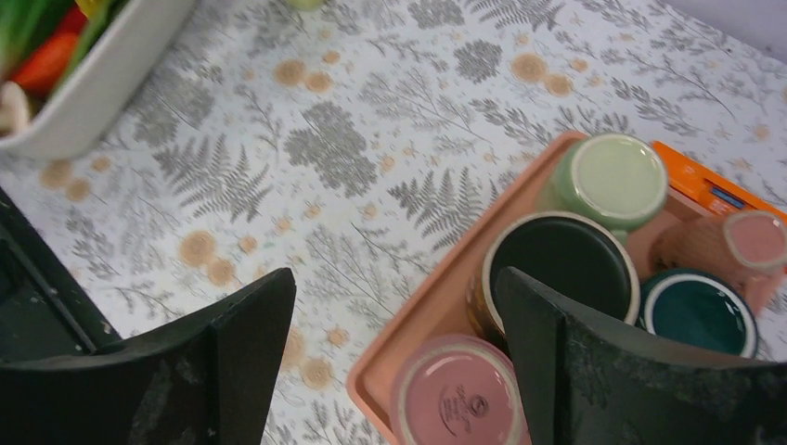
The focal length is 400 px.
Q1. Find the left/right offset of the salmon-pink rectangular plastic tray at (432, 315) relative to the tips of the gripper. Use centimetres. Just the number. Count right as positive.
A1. 3.4

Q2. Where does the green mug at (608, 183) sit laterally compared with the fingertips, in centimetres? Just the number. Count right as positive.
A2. 16.2

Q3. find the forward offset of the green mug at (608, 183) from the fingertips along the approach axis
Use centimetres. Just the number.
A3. 14.0

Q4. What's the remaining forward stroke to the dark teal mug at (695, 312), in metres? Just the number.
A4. 0.050

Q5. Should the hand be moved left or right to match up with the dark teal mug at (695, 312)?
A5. right

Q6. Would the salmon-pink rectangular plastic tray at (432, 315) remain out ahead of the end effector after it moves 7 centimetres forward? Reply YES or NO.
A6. YES.

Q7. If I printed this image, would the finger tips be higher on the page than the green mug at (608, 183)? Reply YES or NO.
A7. NO.

